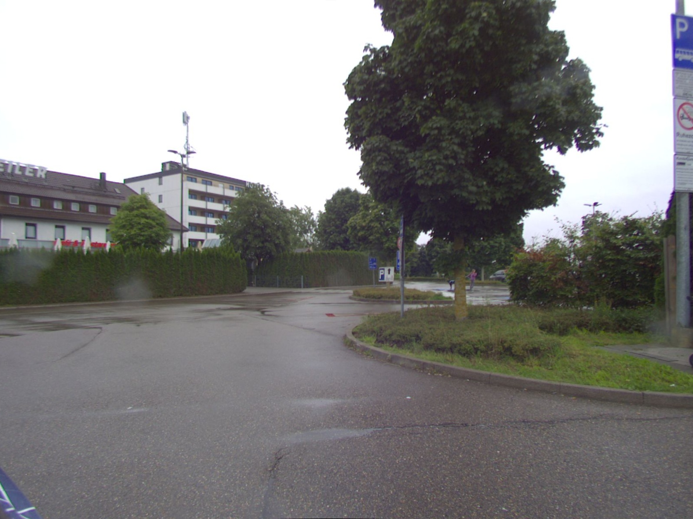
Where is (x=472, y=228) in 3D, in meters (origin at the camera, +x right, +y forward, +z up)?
(2.36, 8.17, 0.58)

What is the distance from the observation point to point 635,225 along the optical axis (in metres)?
10.2

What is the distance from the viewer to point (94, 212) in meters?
47.0

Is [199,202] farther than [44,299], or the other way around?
[199,202]

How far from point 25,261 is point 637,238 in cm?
2618

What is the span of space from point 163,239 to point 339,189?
25.9 m

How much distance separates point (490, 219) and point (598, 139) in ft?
6.84

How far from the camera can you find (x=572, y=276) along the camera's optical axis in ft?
35.8

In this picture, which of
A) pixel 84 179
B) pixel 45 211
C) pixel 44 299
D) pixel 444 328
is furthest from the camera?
pixel 84 179

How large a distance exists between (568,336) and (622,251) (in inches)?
138

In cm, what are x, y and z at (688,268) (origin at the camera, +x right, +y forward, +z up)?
(549, 712, -14)

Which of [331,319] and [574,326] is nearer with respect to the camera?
[574,326]

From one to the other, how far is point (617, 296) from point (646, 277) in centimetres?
116

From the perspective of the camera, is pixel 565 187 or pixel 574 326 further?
pixel 574 326

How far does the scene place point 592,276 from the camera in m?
10.5

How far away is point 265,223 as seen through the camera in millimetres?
34171

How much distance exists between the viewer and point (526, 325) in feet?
24.0

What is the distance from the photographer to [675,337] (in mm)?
7634

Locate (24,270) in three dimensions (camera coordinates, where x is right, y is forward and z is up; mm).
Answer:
(-16687, 21914, -567)

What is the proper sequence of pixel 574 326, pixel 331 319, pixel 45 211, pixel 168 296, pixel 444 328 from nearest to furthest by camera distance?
pixel 444 328, pixel 574 326, pixel 331 319, pixel 168 296, pixel 45 211

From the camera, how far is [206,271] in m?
28.1

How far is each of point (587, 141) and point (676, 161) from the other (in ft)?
4.34

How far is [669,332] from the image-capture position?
797 cm
